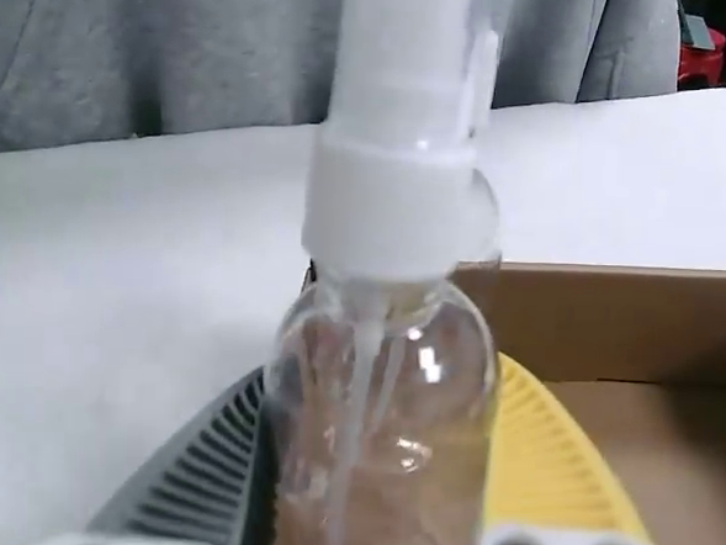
Between point [206, 536] and point [668, 143], the object deeper in the scene is point [668, 143].
Comparing point [522, 333] with point [312, 105], the nearer to the camera is point [522, 333].
Taking depth into account, point [206, 536] and point [557, 114] are 14.6 inches apart.
The range from the camera to point [557, 114] is 15.1 inches.
The depth of point [162, 95] is 11.7 inches.
